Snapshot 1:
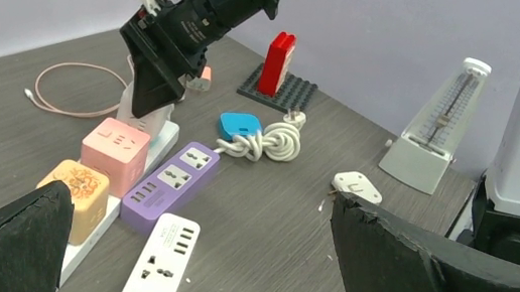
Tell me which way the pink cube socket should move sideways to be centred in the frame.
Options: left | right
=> right
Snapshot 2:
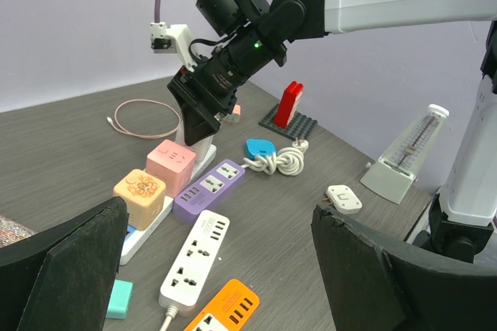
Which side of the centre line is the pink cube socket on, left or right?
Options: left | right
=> left
